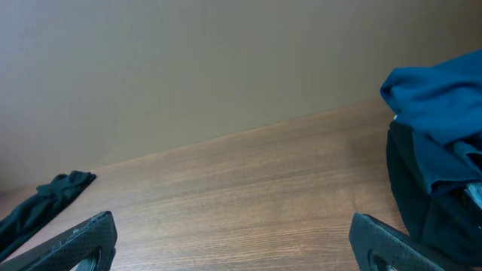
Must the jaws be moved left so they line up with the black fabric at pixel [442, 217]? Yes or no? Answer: No
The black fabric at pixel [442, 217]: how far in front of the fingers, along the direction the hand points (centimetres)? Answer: Roughly 11.7 cm.
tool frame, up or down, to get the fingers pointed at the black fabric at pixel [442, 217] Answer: Down.
